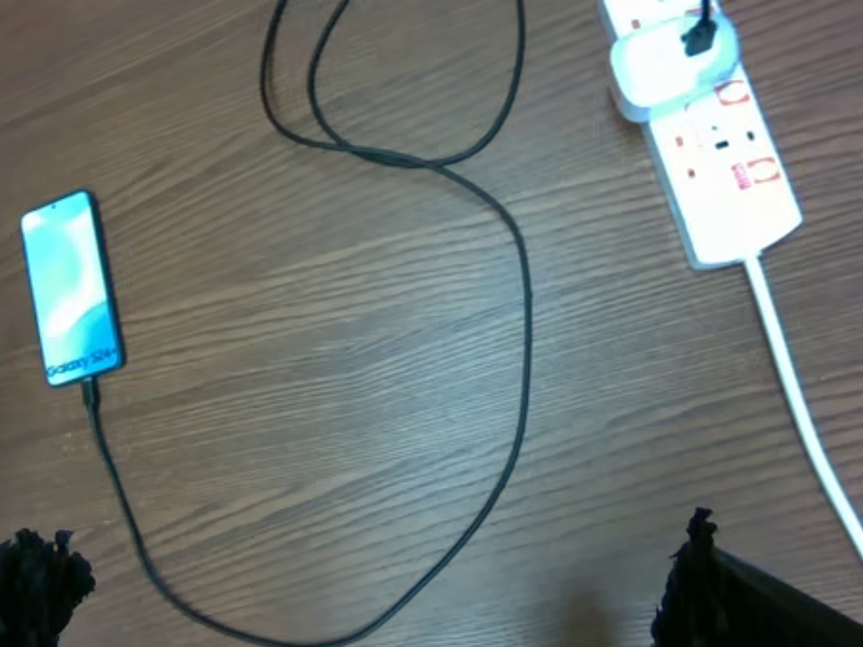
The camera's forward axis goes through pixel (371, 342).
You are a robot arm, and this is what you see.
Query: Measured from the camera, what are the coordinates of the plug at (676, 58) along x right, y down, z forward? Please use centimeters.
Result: (18.2, -16.9, 36.8)
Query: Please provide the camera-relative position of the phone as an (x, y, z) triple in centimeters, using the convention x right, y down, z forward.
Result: (-26.6, -9.8, 52.9)
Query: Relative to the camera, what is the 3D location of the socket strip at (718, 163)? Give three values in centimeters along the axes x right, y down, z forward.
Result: (21.7, -11.1, 38.5)
